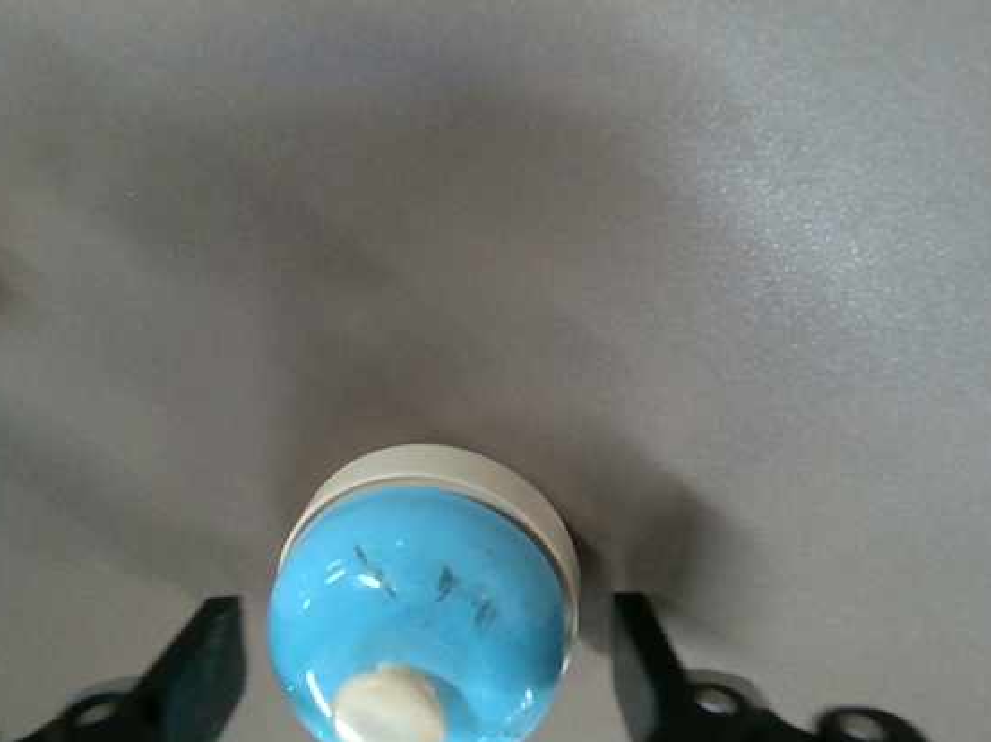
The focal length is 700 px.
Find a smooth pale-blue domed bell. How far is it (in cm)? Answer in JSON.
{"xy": [425, 592], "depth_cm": 11.5}
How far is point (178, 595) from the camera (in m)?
0.163
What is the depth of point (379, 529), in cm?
12.2
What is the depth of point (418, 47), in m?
0.122
